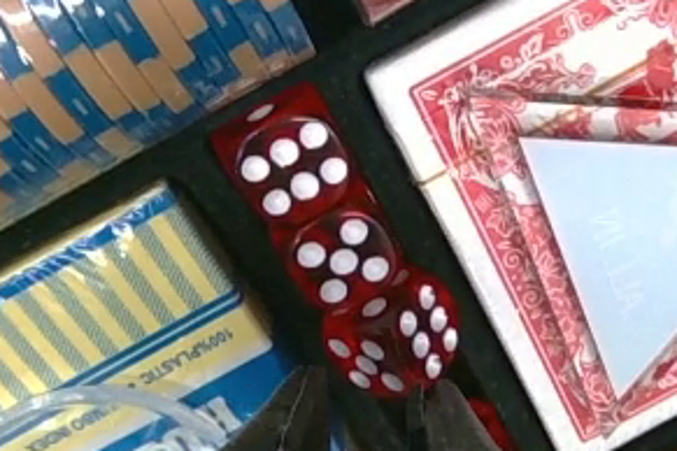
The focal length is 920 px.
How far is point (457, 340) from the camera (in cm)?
16.3
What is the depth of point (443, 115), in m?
0.141
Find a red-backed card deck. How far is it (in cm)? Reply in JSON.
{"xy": [664, 15], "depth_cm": 14.2}
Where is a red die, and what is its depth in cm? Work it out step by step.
Position in the image: (394, 342)
Endpoints: (338, 368), (455, 312)
Span in the image = √((455 − 338)² + (368 − 312)²) = 130 px
Real span ≈ 2.2 cm
Distance = focal length × real span ÷ span in the image = 920 × 2.2 ÷ 130 = 15.6 cm
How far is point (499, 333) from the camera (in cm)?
16.3
